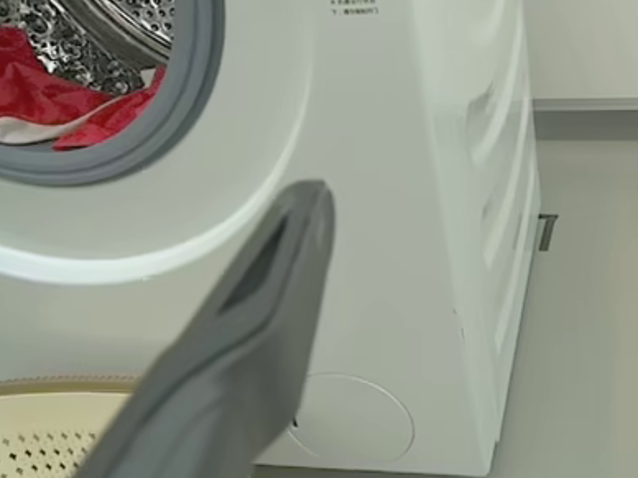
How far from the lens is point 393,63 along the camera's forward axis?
44.1cm

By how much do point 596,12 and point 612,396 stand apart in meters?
0.483

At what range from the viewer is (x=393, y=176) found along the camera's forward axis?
1.594 feet

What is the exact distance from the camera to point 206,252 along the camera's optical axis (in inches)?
22.28

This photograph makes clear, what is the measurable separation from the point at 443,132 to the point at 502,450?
0.315m

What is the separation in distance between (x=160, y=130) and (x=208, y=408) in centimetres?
48.0

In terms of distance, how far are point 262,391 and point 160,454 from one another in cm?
1.6

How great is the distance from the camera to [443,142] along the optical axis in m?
0.482

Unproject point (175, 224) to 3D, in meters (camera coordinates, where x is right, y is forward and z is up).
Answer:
(-0.096, 0.582, 0.012)

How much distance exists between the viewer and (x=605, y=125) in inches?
42.88

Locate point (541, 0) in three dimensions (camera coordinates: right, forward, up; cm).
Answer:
(27.0, 94.8, 29.1)

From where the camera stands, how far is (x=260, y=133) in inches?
20.31

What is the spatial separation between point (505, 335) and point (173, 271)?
28.0cm

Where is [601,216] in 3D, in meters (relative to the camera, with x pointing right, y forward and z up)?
(0.326, 0.915, 0.024)

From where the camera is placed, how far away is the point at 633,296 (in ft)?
2.586

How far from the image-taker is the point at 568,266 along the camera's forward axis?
0.850 meters

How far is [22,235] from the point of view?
0.639 meters

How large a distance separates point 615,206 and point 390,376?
0.468m
